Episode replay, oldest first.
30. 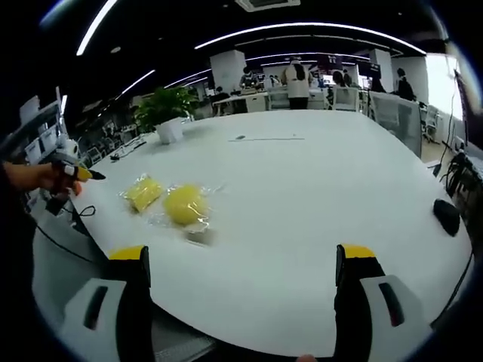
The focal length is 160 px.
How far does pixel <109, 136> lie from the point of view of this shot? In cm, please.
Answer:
It's 399.9 cm away.
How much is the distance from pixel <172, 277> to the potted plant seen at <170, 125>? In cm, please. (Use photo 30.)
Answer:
Estimated: 77.1 cm.
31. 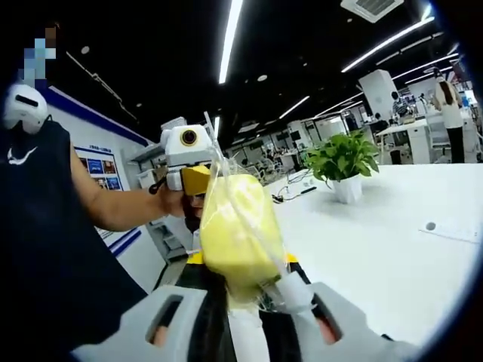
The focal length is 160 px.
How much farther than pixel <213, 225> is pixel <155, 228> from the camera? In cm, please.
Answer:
Estimated 229.5 cm.
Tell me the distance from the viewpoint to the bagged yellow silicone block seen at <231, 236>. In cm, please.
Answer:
Roughly 7.5 cm from the viewpoint.
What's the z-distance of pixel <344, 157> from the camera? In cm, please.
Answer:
The camera is 53.6 cm from pixel <344, 157>.
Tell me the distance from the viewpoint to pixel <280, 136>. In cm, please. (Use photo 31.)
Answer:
542.3 cm, roughly.
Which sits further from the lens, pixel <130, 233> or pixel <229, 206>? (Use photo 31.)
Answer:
Pixel <130, 233> is further.
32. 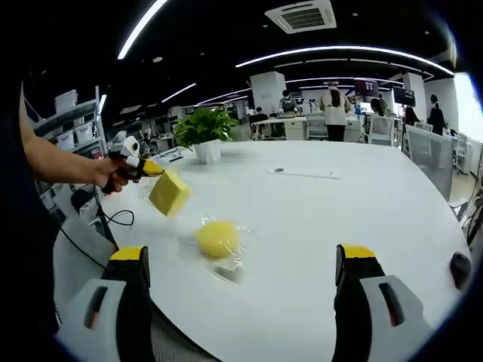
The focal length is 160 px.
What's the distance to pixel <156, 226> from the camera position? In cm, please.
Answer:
Roughly 40.1 cm.
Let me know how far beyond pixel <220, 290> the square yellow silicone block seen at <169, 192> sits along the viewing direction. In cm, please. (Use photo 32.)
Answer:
Approximately 9.3 cm.
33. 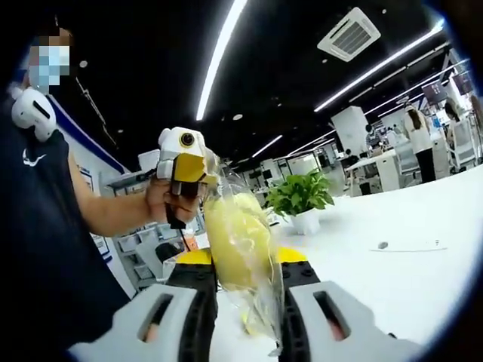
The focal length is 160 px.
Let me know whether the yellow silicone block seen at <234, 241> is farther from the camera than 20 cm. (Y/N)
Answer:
N
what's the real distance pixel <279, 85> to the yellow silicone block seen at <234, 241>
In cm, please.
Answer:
That's roughly 324.8 cm.
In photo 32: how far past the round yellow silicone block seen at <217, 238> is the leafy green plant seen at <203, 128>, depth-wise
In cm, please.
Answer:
Approximately 50.9 cm.
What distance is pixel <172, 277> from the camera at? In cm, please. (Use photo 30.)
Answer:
Depth: 18.1 cm.
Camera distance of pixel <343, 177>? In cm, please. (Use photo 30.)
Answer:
30.3 cm, roughly.
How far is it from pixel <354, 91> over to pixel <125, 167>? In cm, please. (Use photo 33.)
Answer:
Roughly 653.2 cm.
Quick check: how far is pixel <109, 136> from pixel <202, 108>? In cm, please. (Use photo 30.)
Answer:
358.6 cm
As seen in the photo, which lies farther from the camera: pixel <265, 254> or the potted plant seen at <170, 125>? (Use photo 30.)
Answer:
The potted plant seen at <170, 125> is more distant.
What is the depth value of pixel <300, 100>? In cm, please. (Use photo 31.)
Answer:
It's roughly 449.7 cm from the lens.
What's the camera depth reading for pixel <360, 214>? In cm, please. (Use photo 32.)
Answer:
Pixel <360, 214> sits about 30.1 cm away.
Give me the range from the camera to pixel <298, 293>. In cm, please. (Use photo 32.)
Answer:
Roughly 18.0 cm.
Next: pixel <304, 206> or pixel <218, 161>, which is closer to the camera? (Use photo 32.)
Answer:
Looks like pixel <304, 206>.
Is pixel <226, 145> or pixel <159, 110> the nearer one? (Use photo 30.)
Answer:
It's pixel <226, 145>.
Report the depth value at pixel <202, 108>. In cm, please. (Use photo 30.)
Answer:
It's roughly 501.3 cm from the lens.
